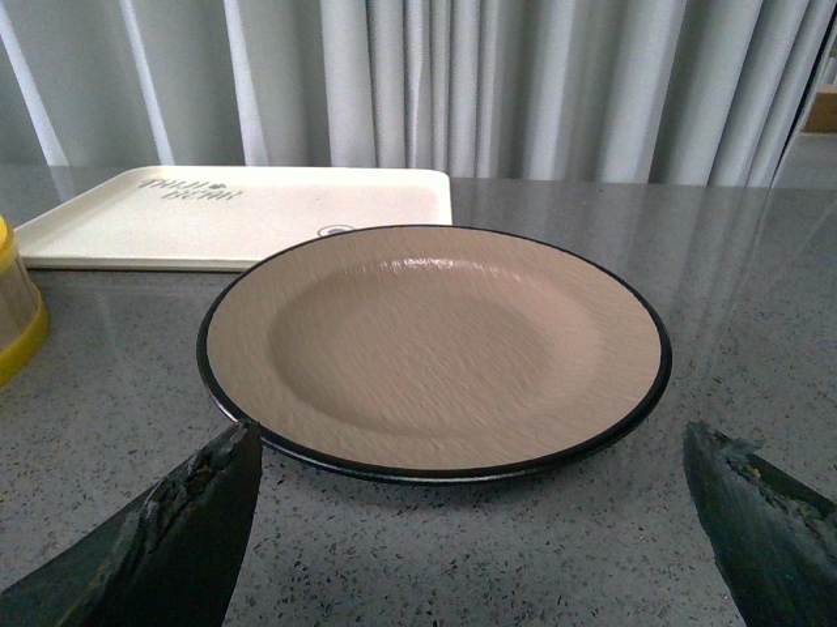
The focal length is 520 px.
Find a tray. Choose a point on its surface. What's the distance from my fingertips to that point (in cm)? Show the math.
Where the fingertips would meet: pixel (459, 436), depth ≈ 10.0 cm
Tray: pixel (250, 216), depth ≈ 52.0 cm
Ahead = object depth − fingertip depth = 52.0 − 10.0 = 42.0 cm
Right of the fingertips ≈ -17.6 cm
Down from the fingertips ≈ -12.6 cm
Total distance = √(ahead² + right² + down²) = √(42.0² + (-17.6)² + (-12.6)²) = 47.2 cm
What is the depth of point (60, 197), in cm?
57.6
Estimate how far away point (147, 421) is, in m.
0.262
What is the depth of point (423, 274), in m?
0.337
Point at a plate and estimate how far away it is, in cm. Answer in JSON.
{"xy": [432, 345], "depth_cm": 29.3}
